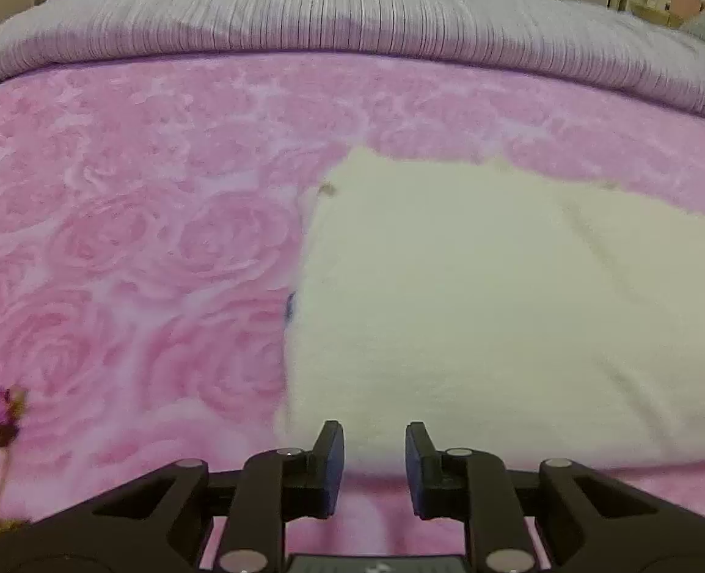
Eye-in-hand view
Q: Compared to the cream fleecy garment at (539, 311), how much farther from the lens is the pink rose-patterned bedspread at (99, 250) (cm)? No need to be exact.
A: 8 cm.
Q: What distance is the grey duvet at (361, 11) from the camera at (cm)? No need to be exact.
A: 70 cm.
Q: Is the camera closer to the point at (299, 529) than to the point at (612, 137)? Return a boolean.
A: True
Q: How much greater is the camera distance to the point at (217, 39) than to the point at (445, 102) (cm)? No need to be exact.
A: Depth difference is 12 cm.
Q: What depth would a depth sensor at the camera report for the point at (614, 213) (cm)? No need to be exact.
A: The depth is 34 cm.
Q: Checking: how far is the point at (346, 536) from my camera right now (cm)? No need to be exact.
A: Roughly 16 cm.
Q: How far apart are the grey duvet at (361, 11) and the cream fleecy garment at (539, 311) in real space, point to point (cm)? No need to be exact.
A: roughly 69 cm
